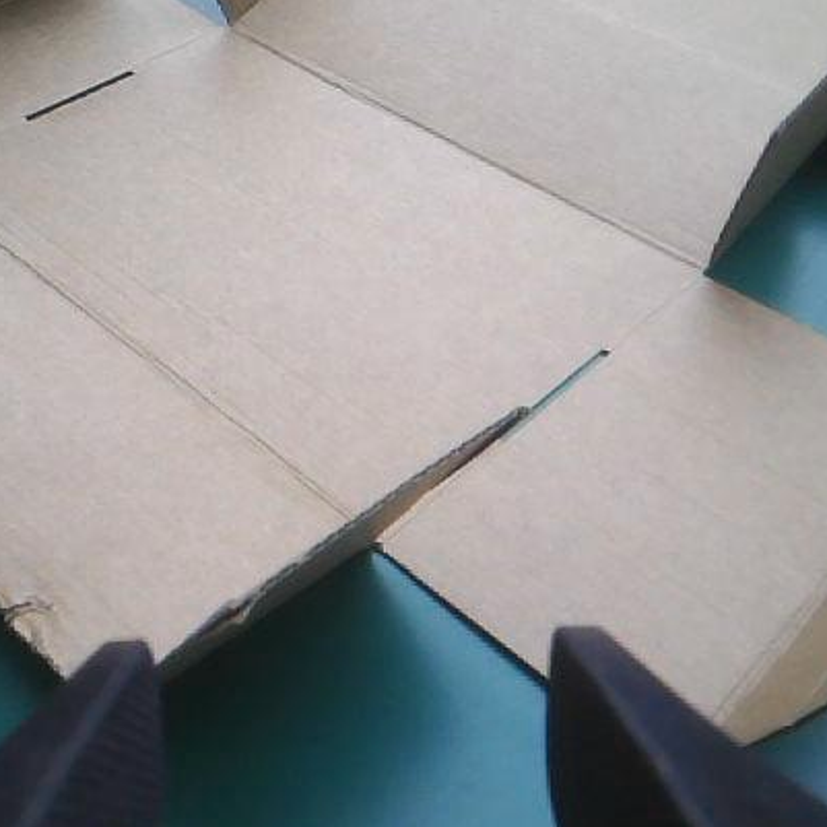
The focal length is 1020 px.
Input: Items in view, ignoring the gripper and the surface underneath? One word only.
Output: Cardboard
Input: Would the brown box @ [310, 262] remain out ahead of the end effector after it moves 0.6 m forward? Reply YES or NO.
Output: NO
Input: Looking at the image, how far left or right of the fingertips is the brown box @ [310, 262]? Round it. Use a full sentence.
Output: Centering the tool tip on the brown box @ [310, 262] calls for a sideways translation of 0.01 m to the left.
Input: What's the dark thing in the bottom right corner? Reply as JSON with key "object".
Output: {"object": "gripper finger"}
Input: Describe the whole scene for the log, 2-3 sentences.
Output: An unfolded brown cardboard box lies on a teal surface, with crease lines, slots and a few raised flaps visible. Two dark gripper fingers reach in from the bottom edge, and the cardboard is torn near the lower left.
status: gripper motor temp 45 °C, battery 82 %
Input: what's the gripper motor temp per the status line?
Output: 45 °C
